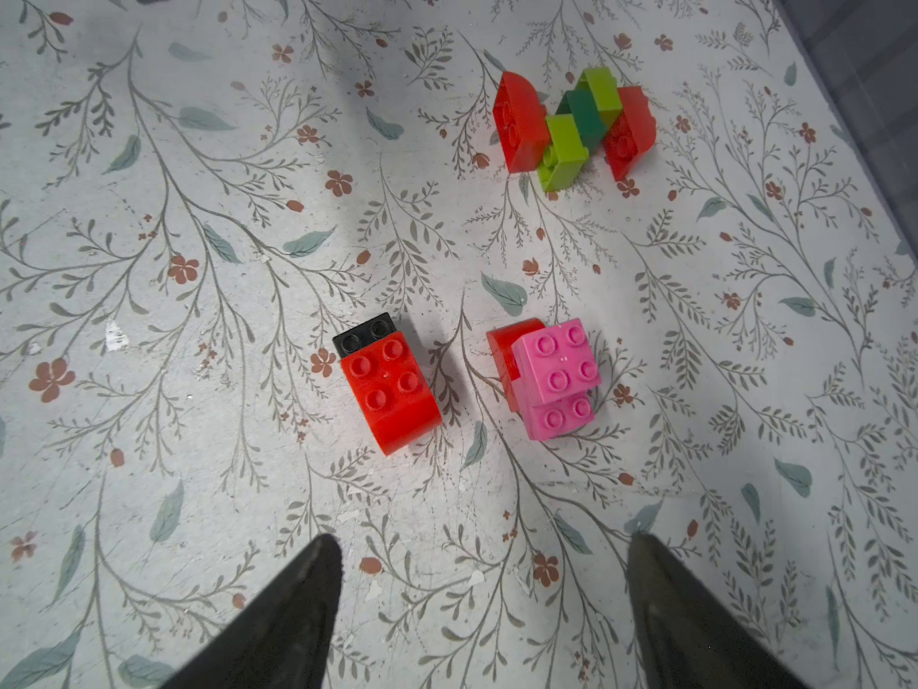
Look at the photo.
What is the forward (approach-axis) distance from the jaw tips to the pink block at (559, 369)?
9.0 cm
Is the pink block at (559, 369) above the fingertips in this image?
yes
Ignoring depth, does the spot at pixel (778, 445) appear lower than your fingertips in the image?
no
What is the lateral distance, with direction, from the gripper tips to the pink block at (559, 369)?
3.0 cm right
